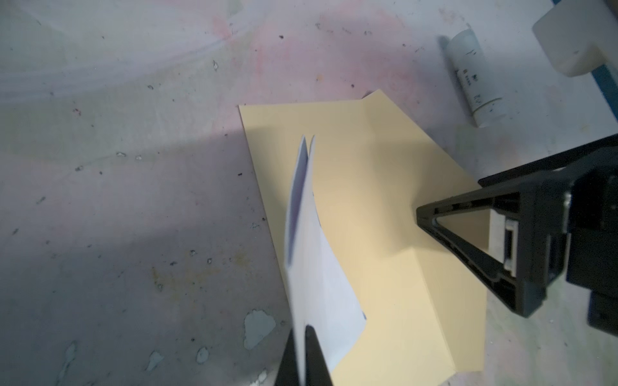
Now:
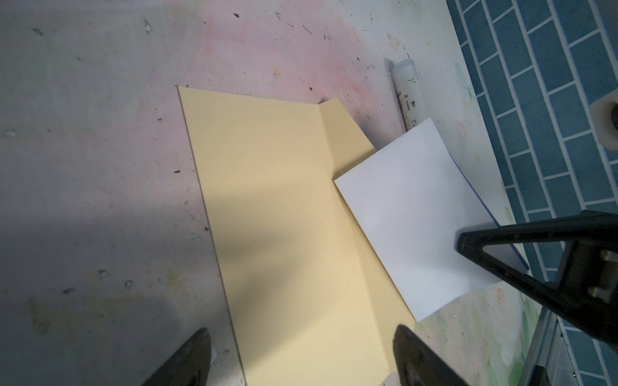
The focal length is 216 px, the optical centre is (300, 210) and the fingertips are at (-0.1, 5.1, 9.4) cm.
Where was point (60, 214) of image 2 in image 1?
[166, 210]
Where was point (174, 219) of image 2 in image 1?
[239, 211]
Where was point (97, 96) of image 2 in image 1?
[185, 124]
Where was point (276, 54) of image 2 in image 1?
[317, 61]
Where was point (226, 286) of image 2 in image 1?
[281, 267]
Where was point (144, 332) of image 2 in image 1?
[220, 298]
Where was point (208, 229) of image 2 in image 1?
[265, 219]
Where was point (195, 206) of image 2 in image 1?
[254, 201]
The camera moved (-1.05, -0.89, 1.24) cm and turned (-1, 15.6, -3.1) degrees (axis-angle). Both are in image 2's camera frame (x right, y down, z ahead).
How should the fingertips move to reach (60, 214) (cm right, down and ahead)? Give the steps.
In image 1: (166, 210)
Lens distortion: small
Corrected for the turn = (166, 210) rotated by (1, -15.6, 3.1) degrees = (65, 195)
Disparity in y = 195 - 214 = -19 px
Pixels from centre = 195 - 210 = -15 px
Depth = (focal length * move down - pixels from centre * move ahead) / disparity = (216 * (-0.89) - (-15) * 1.24) / (-19) = (-192.24 - (-18.6)) / (-19) = -173.64 / (-19) = 9.1 cm
Right of the camera = (x - centre x) * depth / focal length = (60 - 300) * 9.1 / 216 = -10.1 cm
Down from the camera = (y - centre y) * depth / focal length = (214 - 210) * 9.1 / 216 = 0.2 cm
Offset = (right, down, depth) - fingertips = (-10.1, 0.2, 9.1) - (-0.1, 5.1, 9.4) = (-10.0, -4.9, -0.3) cm
Would closing now pinch that exact spot? no
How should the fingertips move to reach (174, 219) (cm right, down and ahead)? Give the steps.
In image 1: (239, 211)
Lens distortion: small
Corrected for the turn = (239, 211) rotated by (1, -15.6, 3.1) degrees = (168, 202)
Disparity in y = 202 - 219 = -17 px
Pixels from centre = 202 - 210 = -8 px
Depth = (focal length * move down - pixels from centre * move ahead) / disparity = (216 * (-0.89) - (-8) * 1.24) / (-17) = (-192.24 - (-9.92)) / (-17) = -182.32 / (-17) = 10.7 cm
Right of the camera = (x - centre x) * depth / focal length = (174 - 300) * 10.7 / 216 = -6.2 cm
Down from the camera = (y - centre y) * depth / focal length = (219 - 210) * 10.7 / 216 = 0.4 cm
Offset = (right, down, depth) - fingertips = (-6.2, 0.4, 10.7) - (-0.1, 5.1, 9.4) = (-6.1, -4.7, 1.3) cm
Would closing now pinch that exact spot? no
